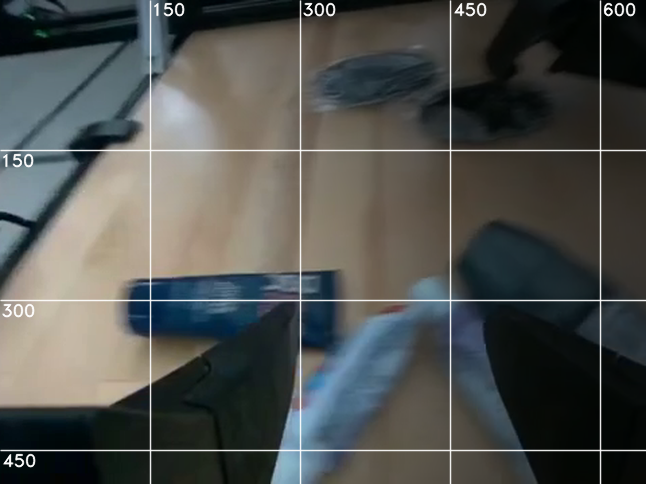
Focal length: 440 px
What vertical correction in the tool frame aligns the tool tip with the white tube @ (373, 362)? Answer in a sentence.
Aligning the fingers with the white tube @ (373, 362), as seen in the wrist camera, takes a vertical move of 59 mm down.
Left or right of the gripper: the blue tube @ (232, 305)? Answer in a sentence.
In the photo, the blue tube @ (232, 305) is found to the left of the gripper.
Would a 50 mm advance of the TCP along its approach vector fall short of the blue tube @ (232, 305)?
Yes.
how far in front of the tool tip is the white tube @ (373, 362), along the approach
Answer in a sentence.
Ignoring sideways offset, the white tube @ (373, 362) is ahead of the fingertips along the approach axis by 64 mm.
